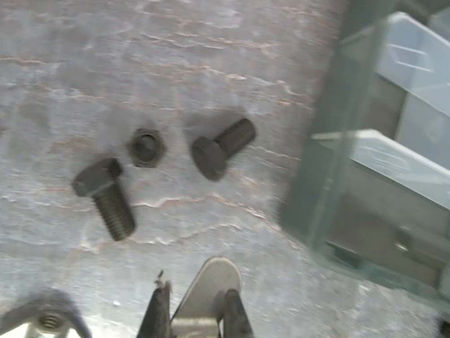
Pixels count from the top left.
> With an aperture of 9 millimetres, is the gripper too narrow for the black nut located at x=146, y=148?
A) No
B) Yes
B
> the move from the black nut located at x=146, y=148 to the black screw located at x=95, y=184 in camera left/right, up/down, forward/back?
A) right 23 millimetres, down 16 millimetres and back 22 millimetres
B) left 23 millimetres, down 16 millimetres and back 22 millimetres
B
